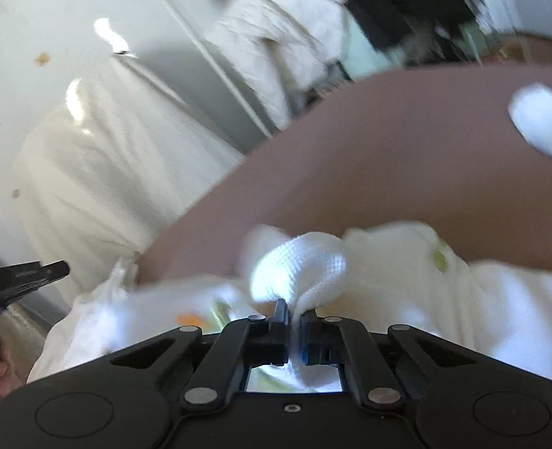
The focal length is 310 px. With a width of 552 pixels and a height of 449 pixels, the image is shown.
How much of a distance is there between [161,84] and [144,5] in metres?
0.503

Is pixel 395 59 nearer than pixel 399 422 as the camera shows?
No

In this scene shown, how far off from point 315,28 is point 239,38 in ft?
0.976

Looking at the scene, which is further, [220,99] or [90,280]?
[220,99]

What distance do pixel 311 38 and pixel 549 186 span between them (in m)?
1.098

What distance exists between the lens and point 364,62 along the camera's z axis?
1.111 m

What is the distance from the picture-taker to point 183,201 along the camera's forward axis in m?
0.955

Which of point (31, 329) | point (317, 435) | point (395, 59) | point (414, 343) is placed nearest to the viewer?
point (317, 435)

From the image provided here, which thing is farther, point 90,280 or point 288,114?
point 288,114

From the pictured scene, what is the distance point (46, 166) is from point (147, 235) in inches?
16.42

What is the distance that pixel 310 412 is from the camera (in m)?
0.053

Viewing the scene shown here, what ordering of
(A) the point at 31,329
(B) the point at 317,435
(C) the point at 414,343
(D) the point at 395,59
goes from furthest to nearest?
(D) the point at 395,59
(A) the point at 31,329
(C) the point at 414,343
(B) the point at 317,435

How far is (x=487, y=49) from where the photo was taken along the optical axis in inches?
62.00

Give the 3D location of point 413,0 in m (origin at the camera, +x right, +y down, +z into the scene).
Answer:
(0.668, -1.140, 1.149)

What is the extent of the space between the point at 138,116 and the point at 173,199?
0.329 meters

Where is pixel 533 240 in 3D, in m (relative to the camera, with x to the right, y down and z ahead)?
(0.225, 0.010, 0.204)

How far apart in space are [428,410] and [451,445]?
11mm

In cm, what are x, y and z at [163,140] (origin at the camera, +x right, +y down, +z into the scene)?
(-38.0, -28.6, 98.2)

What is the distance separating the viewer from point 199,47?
105.6 cm

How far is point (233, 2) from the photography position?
1.006m

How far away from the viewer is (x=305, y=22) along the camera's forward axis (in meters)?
1.024

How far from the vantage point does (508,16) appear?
1.689 m

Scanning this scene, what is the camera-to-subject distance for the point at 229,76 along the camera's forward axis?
1116 millimetres
